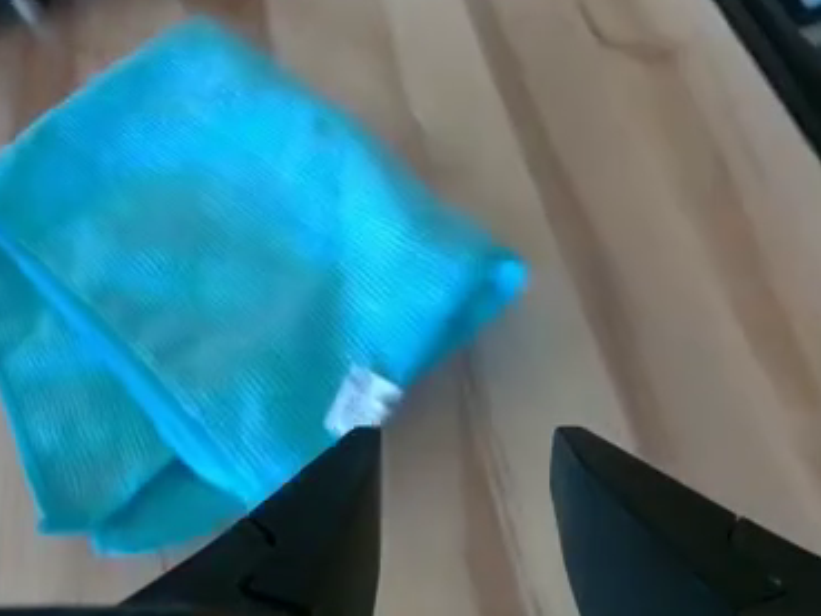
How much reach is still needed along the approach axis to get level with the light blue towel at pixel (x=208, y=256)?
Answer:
133 mm forward.
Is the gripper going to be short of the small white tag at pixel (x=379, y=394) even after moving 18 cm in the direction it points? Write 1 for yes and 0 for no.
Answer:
0
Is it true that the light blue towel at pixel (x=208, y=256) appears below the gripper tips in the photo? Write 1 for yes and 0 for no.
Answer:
0.
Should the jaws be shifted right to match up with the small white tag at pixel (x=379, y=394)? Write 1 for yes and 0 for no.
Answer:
0
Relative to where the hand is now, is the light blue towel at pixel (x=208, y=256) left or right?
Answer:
I'd say left.
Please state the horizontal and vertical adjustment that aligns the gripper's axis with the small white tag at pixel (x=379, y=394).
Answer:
You'd move 20 mm left and 29 mm down.
